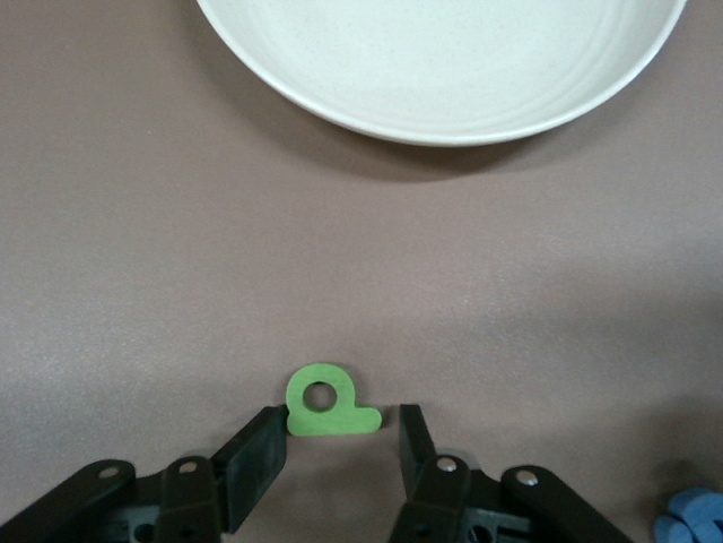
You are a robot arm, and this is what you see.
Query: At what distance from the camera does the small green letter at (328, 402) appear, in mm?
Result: 156 millimetres.
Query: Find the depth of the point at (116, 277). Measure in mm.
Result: 160 millimetres.
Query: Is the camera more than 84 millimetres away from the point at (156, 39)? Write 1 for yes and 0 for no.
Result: 1
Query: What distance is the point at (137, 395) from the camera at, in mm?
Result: 153 millimetres.
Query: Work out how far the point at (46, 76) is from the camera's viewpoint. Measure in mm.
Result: 173 millimetres.
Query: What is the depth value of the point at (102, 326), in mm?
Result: 157 millimetres.
